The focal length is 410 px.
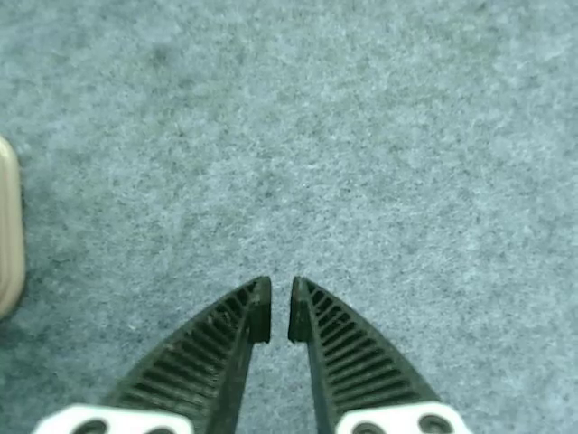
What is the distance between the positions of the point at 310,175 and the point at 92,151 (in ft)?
0.39

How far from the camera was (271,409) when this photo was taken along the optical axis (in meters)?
0.21

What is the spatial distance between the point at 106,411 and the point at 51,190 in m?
0.18

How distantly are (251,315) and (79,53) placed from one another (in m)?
0.20

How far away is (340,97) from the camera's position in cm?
23.2

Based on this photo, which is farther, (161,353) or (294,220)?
(294,220)

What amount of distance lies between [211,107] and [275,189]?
0.06 metres

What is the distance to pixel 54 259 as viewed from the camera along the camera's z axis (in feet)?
0.70

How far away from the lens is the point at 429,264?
0.22 meters

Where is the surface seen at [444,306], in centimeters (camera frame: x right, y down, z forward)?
(8.4, 5.0, 21.7)

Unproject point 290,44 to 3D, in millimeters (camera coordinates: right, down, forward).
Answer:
(3, -96, 235)

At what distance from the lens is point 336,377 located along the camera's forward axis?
0.287 ft

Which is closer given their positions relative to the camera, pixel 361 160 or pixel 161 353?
pixel 161 353

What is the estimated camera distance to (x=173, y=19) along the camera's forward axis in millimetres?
234

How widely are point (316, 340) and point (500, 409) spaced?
0.542 ft

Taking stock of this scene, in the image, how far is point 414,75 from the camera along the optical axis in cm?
23.5

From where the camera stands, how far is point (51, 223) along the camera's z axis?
0.712ft

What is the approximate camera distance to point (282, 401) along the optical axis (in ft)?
0.68

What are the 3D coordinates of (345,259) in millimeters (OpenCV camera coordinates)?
(32, 25, 220)

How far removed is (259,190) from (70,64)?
12.7 cm
